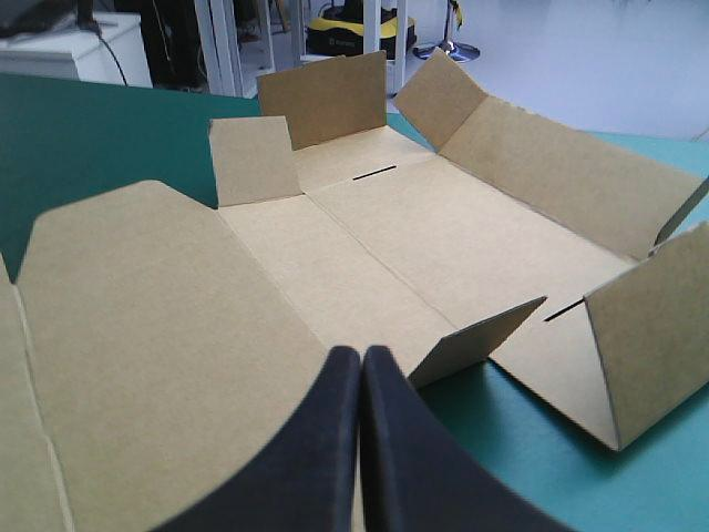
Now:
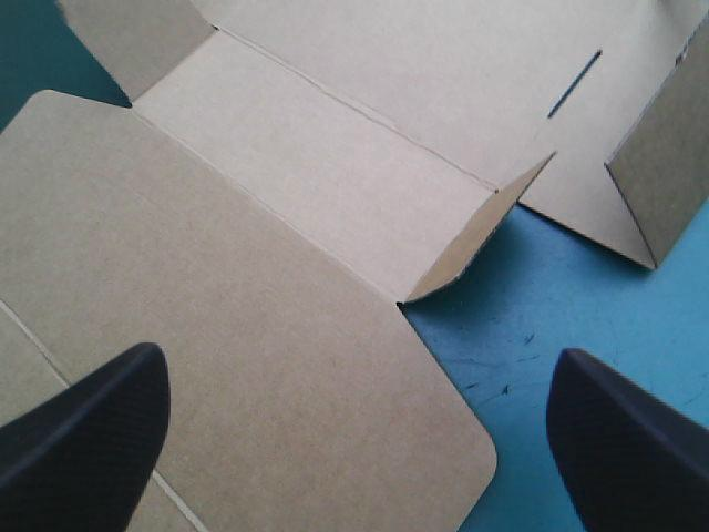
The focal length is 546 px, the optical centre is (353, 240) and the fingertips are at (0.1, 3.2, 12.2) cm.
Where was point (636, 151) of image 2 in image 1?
[610, 302]
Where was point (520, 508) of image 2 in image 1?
out of view
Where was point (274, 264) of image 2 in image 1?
[276, 342]
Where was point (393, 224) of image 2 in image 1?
[391, 347]
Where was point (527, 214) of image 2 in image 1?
[505, 379]
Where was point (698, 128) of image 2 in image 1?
[663, 326]
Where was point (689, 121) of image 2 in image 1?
[656, 314]
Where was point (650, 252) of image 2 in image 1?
[615, 424]
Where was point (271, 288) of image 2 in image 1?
[264, 361]
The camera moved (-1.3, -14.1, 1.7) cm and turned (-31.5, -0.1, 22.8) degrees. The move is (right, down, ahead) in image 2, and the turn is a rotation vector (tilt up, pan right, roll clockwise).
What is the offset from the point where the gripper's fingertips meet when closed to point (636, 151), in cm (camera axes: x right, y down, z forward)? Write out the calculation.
Match in image 1: (610, 302)
Lens distortion: small
Without the rotation = (610, 302) rotated by (31.5, 0.1, -22.8) degrees = (589, -136)
Parallax in y = -136 - 151 = -287 px
Pixels from centre = -136 - 240 = -376 px
Depth = (focal length · move down - pixels from centre · move ahead) / parallax = (546 · (-14.1) - (-376) · 1.7) / (-287) = (-7698.6 - (-639.2)) / (-287) = -7059.4 / (-287) = 24.6 cm
Right of the camera ≈ 12.6 cm
Down from the camera ≈ -4.0 cm
Offset = (right, down, depth) - fingertips = (12.6, -4.0, 24.6) - (0.1, 3.2, 12.2) = (12.5, -7.2, 12.4) cm
Would the fingertips close on that exact spot? no
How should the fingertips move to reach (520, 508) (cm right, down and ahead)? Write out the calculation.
Match in image 1: out of view, so can't triangulate
Depth by eye ≈ 29.0 cm
Right of the camera ≈ 8.8 cm
Down from the camera ≈ 14.1 cm
Offset = (right, down, depth) - fingertips = (8.8, 14.1, 29.0) - (0.1, 3.2, 12.2) = (8.7, 10.9, 16.8) cm
Would the fingertips close on that exact spot? no
